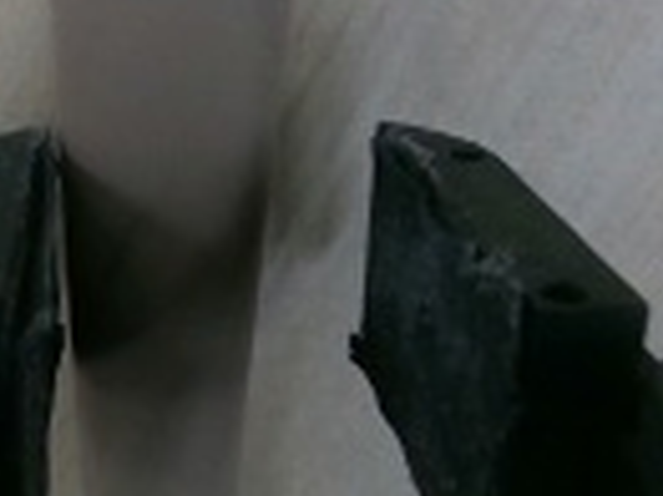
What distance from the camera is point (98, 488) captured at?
100mm

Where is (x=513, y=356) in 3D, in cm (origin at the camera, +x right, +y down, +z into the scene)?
(1.1, 0.7, 7.4)

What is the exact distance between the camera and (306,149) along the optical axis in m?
0.118

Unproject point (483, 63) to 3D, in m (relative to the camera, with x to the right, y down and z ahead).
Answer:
(0.015, -0.020, 0.119)

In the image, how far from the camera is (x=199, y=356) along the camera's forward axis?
0.095 meters

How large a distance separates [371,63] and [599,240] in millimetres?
34

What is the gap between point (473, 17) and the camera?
11.7cm

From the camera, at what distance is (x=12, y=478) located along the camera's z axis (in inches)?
2.79

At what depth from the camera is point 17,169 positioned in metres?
0.084

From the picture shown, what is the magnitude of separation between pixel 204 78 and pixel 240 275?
0.059 feet

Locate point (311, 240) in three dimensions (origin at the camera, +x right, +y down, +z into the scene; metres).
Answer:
(-0.003, -0.001, 0.122)

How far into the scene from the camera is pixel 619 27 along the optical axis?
0.399 feet

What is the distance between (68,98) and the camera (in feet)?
0.283

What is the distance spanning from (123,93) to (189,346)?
0.023 meters

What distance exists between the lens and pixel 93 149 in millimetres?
87
